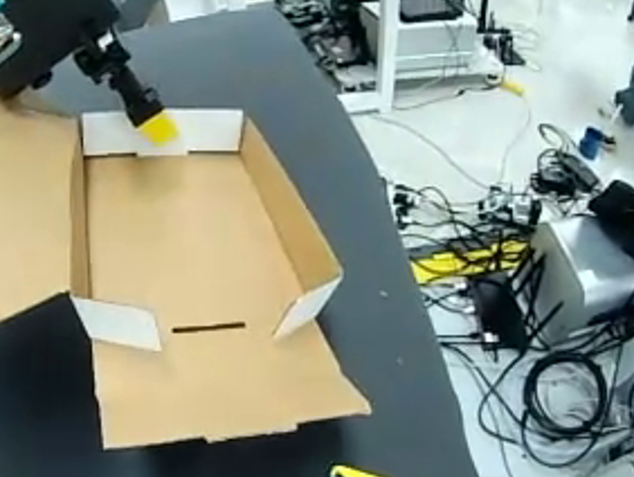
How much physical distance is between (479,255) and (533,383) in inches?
16.65

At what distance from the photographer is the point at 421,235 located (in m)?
1.378

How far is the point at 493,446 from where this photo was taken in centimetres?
92.2

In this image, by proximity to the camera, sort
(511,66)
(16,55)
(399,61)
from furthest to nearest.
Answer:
1. (511,66)
2. (399,61)
3. (16,55)

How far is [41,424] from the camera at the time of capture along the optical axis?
0.286 meters

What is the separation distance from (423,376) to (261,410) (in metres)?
0.151

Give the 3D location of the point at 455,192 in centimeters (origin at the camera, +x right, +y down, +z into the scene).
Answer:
(47.3, -16.1, 155.9)

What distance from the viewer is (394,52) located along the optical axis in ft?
5.290

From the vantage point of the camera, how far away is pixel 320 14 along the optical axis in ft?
6.822

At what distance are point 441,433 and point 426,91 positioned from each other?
71.68 inches

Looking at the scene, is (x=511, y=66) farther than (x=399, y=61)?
Yes

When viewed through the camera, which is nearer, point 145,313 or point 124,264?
point 145,313

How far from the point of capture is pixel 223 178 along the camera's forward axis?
0.385 m

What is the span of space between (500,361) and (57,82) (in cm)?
105.1

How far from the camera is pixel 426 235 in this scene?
4.524 feet

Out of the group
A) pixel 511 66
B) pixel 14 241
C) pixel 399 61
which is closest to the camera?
pixel 14 241

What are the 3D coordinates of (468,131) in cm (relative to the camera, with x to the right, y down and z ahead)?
(61.2, -41.8, 177.2)

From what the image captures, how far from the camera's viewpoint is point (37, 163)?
26.8 centimetres

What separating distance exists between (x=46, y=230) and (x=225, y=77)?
1.272 ft

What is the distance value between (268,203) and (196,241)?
2.84 inches

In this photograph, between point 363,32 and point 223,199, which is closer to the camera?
point 223,199

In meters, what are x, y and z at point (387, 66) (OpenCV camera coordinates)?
(0.289, -0.621, 1.655)

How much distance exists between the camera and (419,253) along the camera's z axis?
4.371 feet
